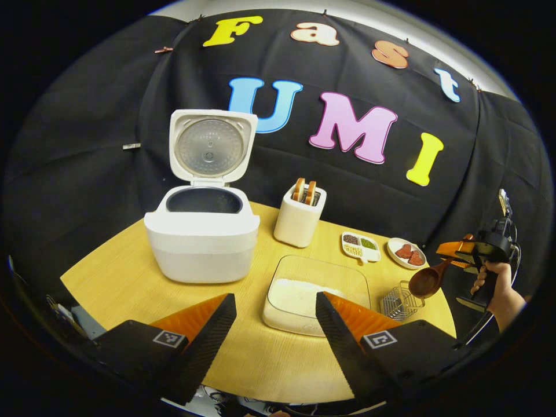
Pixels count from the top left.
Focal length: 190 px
### Which has the larger depth value, point <326, 344> or point <420, 177>?
point <420, 177>

### Let me know the depth of point <297, 246>. Give it in centimetres.
58.3

### How far off is point <239, 264> from point <420, 177>? Give it in centimetres.
90.6

### Which one's further back, point <180, 220> or point <145, 274>?
point <145, 274>

### What's the distance between point <326, 344> and point <297, 246>? Give it in centimetres.
36.1

### Which object has the greater depth, point <160, 189> or point <239, 264>?
point <160, 189>

